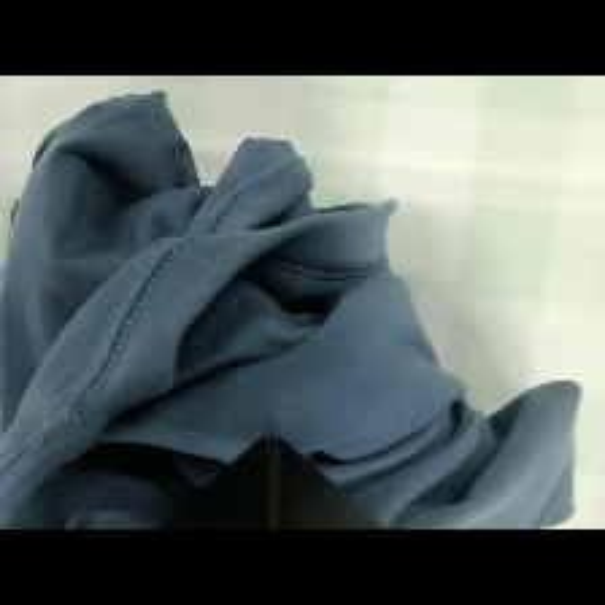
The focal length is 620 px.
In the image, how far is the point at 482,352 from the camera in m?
0.29

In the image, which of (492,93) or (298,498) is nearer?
(298,498)

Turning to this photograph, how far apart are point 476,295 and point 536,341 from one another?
1.44 inches

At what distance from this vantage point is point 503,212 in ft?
0.93

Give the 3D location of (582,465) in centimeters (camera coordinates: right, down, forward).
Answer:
(15.6, 6.4, 30.4)

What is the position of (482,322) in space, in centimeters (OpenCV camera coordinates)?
(10.3, -0.6, 29.1)

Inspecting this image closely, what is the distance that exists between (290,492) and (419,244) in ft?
0.55

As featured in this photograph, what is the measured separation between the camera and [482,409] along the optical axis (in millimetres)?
297

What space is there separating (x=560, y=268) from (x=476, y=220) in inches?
1.81

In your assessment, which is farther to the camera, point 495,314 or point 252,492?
point 495,314

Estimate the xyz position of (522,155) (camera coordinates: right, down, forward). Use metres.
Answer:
(0.116, -0.081, 0.277)

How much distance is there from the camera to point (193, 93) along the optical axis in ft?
0.88

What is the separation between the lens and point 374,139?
0.28 m

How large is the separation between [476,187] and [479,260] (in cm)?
3.3

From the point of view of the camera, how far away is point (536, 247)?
0.28 m

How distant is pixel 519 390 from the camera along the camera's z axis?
0.30 metres

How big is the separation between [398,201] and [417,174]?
0.047 feet

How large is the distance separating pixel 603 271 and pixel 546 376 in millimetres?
55

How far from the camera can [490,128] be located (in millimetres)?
275

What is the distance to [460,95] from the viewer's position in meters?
0.27

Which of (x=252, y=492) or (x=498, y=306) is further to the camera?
(x=498, y=306)
